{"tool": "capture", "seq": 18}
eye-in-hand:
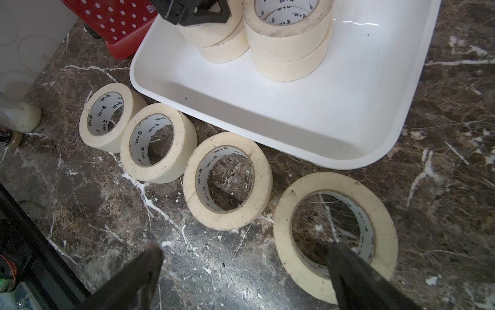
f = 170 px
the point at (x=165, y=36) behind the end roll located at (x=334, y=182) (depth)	101 millimeters
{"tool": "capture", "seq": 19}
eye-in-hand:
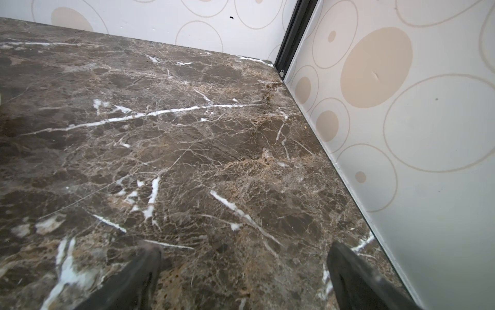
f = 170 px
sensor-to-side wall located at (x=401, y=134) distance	232 millimeters
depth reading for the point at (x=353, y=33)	290 millimeters
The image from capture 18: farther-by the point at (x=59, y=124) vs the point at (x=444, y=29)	149 millimeters
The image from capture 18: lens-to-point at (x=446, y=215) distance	187 millimeters
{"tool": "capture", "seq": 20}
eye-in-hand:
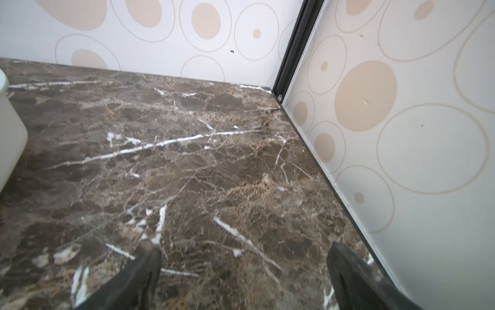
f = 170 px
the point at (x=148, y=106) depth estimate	286 millimeters
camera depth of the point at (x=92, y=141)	218 millimeters
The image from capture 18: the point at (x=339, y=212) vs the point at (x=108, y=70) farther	the point at (x=108, y=70)
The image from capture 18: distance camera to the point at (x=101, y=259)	275 millimeters
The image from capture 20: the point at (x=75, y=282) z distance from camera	134 millimeters
